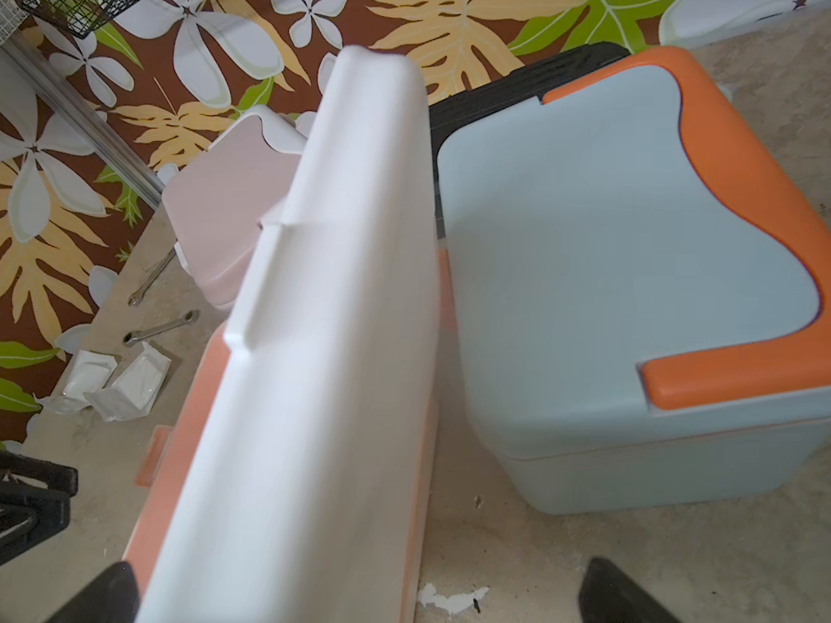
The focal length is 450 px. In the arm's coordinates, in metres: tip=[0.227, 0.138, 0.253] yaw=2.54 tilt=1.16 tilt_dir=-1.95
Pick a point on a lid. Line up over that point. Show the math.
Lid: pixel (642, 307)
Where the gripper would land: (357, 585)
Error right in the picture ≈ 0.090 m
Error up in the picture ≈ 0.107 m
Picture right, in the arm's axes = (cos(yaw), sin(yaw)) = (cos(2.54), sin(2.54)) = (-0.824, 0.566)
Picture up, in the arm's axes = (-sin(yaw), cos(yaw)) = (-0.566, -0.824)
Move = error right * picture right + error up * picture up = 0.090 * (-0.824, 0.566) + 0.107 * (-0.566, -0.824) = (-0.135, -0.037) m
New position = tip + move = (0.227, 0.138) + (-0.135, -0.037) = (0.092, 0.101) m
Length of the move = sqrt((-0.135)^2 + (-0.037)^2) = 0.140 m
Lined up before moving (within 0.02 m)? 0.140 >= 0.02, so no
